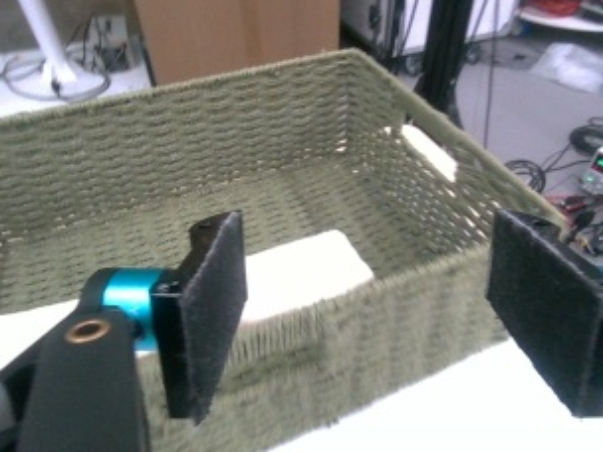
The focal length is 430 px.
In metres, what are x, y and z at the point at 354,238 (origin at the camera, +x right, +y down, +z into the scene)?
(0.047, 0.011, 0.384)

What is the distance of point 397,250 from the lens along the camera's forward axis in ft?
1.216

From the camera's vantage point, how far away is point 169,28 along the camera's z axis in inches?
63.41

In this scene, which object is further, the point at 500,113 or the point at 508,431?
the point at 500,113

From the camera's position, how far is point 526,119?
5.857 ft

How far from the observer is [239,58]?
1757 millimetres

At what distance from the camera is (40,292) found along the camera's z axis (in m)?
0.354

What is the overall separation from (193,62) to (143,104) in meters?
1.489

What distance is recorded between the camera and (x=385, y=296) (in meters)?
0.208

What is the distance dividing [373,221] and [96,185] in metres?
0.251

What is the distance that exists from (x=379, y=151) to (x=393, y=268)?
121 mm

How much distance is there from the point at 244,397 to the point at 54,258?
25.2cm

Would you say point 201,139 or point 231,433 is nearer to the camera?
point 231,433

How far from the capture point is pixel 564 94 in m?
1.914

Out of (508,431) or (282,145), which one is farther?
(282,145)

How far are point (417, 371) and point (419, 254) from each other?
0.379ft

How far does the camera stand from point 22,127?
338mm

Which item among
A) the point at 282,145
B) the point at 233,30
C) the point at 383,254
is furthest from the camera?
the point at 233,30

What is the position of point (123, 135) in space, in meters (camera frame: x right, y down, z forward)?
(-0.150, -0.076, 0.371)

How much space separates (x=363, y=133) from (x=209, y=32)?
144.5cm

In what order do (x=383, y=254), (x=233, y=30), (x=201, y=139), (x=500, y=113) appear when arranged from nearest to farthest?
(x=383, y=254) < (x=201, y=139) < (x=233, y=30) < (x=500, y=113)

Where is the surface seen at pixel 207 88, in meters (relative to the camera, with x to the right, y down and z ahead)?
(-0.080, -0.119, 0.374)

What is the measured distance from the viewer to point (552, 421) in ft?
0.884
